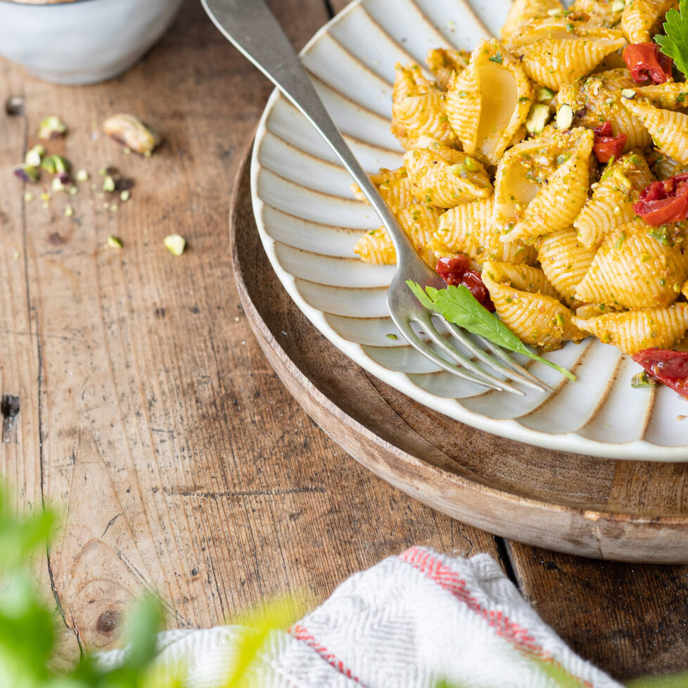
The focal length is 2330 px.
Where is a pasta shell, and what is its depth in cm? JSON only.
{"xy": [490, 102], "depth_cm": 71.8}
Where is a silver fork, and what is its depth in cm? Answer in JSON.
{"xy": [409, 264], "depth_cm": 68.7}
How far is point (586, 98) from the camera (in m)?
0.703
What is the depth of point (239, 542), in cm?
65.5
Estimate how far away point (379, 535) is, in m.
0.658
